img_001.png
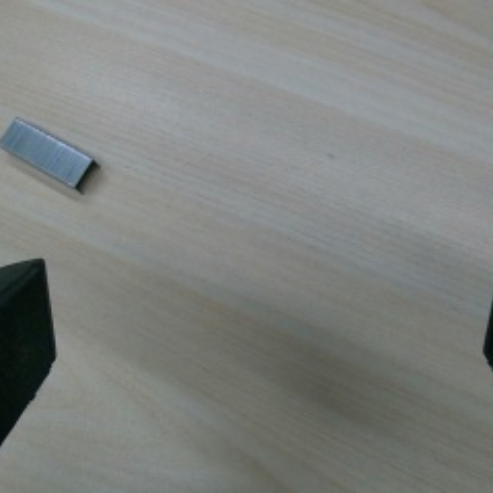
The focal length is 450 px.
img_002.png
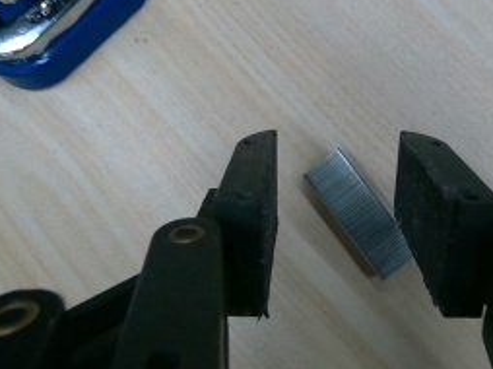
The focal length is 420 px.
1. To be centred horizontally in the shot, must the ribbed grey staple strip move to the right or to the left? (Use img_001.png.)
right
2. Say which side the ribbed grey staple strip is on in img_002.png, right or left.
right
